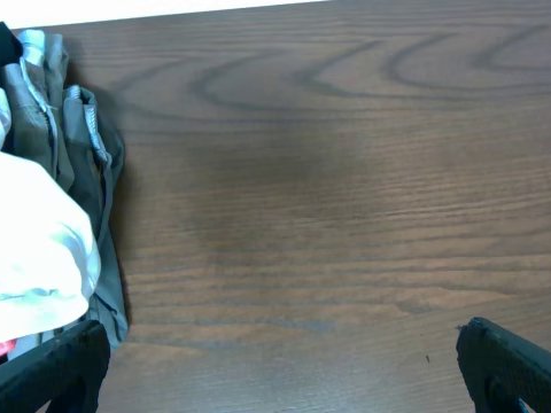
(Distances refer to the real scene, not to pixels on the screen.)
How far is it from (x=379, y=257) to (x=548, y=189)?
0.614ft

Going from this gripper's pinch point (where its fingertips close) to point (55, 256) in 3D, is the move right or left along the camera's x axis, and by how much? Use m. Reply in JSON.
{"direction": "left", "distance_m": 0.133}

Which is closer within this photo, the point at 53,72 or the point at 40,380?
the point at 40,380

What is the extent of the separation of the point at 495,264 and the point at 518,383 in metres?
0.30

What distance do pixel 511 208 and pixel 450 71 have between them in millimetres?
161

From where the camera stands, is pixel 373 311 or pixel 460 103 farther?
pixel 460 103

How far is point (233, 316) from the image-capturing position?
0.31 metres

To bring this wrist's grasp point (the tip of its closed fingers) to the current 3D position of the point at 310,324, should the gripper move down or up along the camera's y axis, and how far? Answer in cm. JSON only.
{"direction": "down", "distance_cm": 6.5}

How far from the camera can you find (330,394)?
0.30 meters

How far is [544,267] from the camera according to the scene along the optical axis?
332 mm

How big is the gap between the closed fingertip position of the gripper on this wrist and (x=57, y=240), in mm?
186

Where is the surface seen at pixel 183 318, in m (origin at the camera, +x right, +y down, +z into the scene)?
(-0.077, 0.093, 0.313)

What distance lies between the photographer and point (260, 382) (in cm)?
29.8

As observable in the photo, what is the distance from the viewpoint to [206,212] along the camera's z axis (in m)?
0.34

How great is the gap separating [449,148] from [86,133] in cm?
33.5

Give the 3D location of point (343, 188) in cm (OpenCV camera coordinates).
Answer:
(6.5, -1.7, 35.3)

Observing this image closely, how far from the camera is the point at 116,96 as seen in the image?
0.38 metres

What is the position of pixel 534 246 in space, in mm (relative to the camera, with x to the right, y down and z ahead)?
(241, 37, 338)

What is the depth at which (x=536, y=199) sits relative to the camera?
0.35 m

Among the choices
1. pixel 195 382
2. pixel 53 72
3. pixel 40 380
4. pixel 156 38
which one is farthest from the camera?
pixel 156 38

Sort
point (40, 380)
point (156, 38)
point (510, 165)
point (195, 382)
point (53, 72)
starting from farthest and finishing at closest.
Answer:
point (156, 38) > point (510, 165) > point (53, 72) > point (195, 382) > point (40, 380)

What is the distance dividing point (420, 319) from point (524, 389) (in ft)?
0.87

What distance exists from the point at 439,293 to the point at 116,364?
27.7 cm

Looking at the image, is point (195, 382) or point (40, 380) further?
point (195, 382)

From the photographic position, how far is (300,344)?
0.31 metres

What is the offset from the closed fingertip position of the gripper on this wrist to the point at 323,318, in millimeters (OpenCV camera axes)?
(39, 61, 219)

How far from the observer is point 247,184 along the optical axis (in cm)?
35.2
